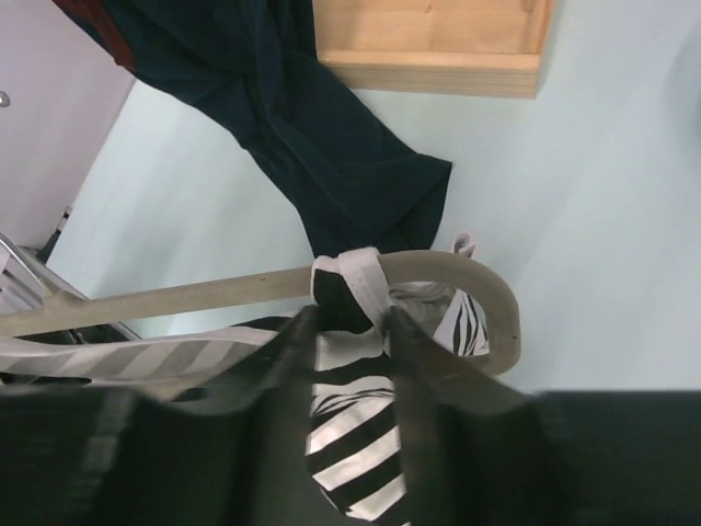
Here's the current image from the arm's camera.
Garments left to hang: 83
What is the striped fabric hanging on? A beige hanger.
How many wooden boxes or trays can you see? There is one, partly in view at the top.
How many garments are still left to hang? There are 83 garments left to hang.
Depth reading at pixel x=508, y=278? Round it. Approx. 41 cm
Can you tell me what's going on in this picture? A dark gripper is close to a striped black-and-white garment on a beige hanger, with a dark piece of cloth and a light wooden tray on a pale surface behind it.
